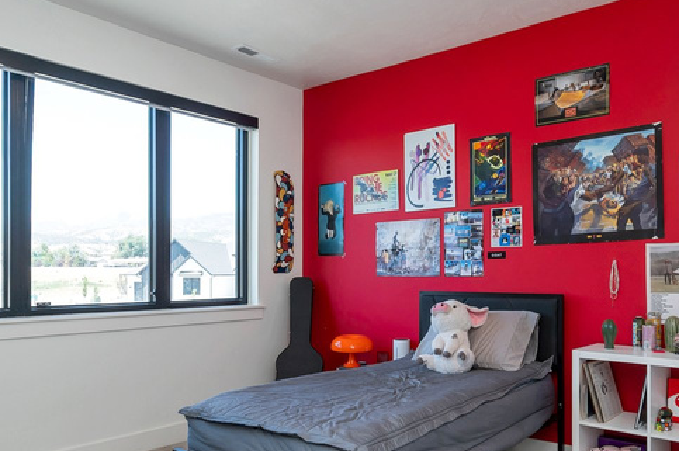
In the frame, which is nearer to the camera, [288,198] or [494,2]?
[494,2]

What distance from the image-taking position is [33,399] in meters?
3.50

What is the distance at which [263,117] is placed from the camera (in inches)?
194

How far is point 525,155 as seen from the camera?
3855mm

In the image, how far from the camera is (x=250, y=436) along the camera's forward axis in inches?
95.3

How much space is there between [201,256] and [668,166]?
3.20 meters

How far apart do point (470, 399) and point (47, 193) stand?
2792mm

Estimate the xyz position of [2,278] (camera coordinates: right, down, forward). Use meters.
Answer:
(-1.94, 0.32, 3.55)

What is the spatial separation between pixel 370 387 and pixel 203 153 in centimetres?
241

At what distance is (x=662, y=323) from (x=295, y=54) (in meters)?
3.05

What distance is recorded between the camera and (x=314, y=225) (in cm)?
515

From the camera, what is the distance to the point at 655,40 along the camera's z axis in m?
3.31

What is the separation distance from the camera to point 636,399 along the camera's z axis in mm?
3209

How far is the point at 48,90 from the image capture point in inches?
150

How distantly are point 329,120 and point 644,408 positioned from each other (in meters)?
3.26

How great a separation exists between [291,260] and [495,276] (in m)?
1.83

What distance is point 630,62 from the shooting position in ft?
11.2

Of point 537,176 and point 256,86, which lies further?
point 256,86

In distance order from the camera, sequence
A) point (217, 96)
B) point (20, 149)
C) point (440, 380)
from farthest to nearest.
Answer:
point (217, 96)
point (20, 149)
point (440, 380)

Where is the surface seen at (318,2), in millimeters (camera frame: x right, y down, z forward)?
(-109, -1301, 3619)

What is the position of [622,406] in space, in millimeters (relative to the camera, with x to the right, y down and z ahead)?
(1633, 1048, 3246)

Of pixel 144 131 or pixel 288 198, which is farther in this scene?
pixel 288 198

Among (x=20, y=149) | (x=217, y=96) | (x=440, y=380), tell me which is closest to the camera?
(x=440, y=380)
